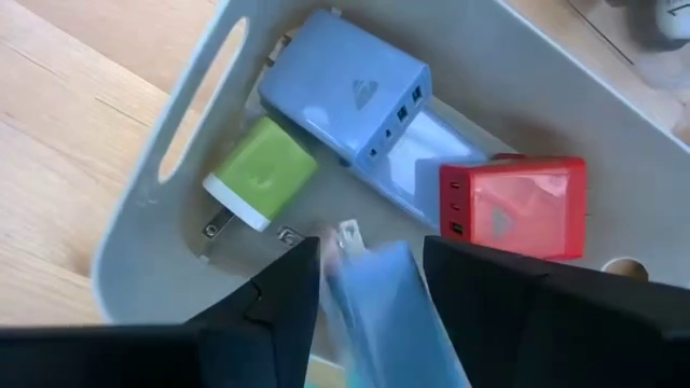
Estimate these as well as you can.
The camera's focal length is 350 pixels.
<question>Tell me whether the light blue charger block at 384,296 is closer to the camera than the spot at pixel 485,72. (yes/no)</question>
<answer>yes</answer>
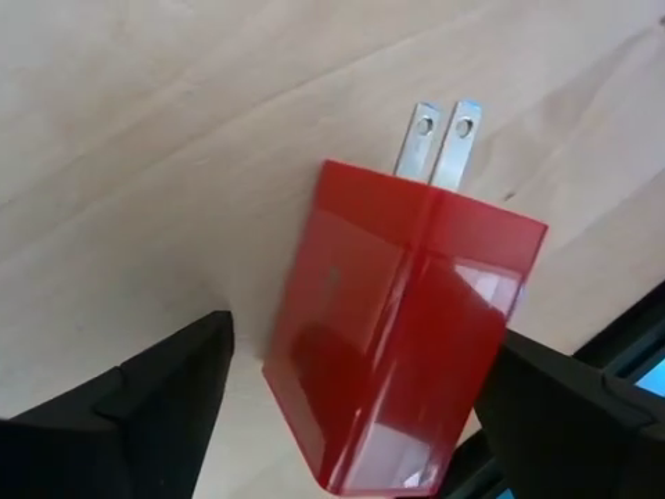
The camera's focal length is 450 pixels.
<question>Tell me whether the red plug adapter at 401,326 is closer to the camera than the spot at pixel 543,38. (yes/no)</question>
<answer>yes</answer>
